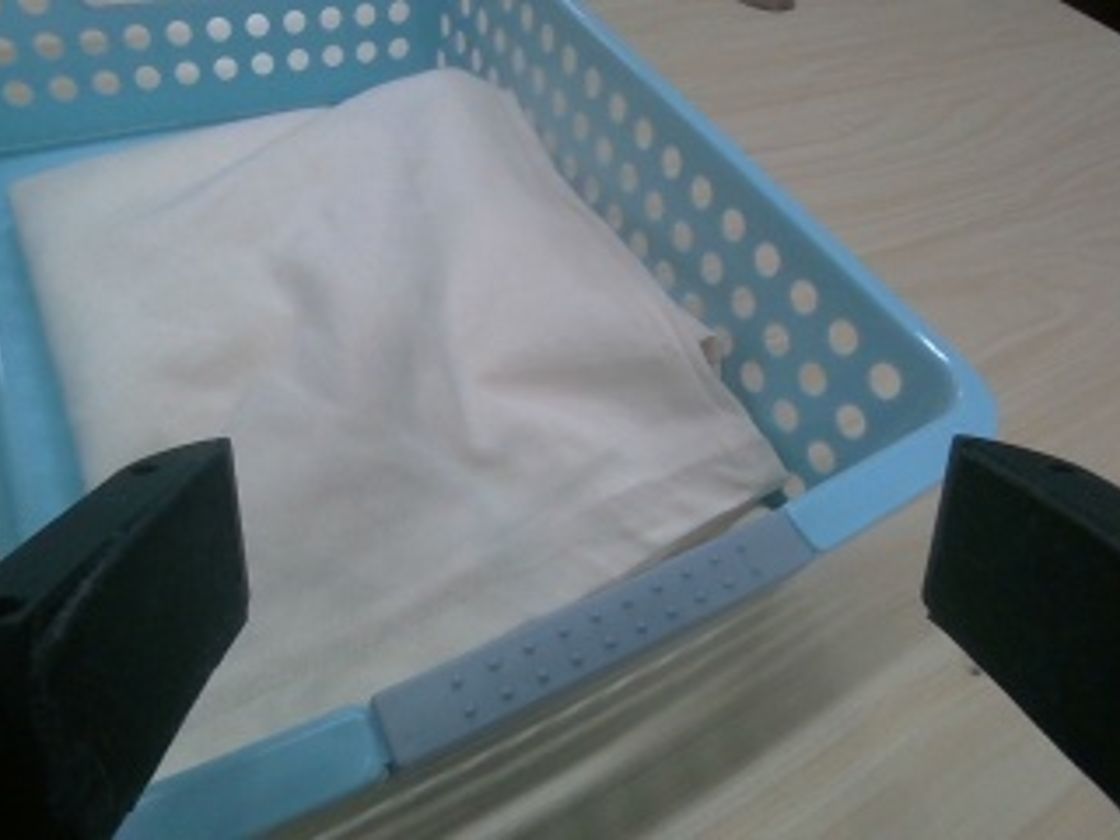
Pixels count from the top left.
How wide is the small grey perforated strip at pixel (x=582, y=638) where the fingers would close on it?
A. 2.2 centimetres B. 1.0 centimetres
-> B
Of the small grey perforated strip at pixel (x=582, y=638) and the cream cloth at pixel (x=341, y=288), which sits deeper in the scene?
A. the small grey perforated strip B. the cream cloth
-> B
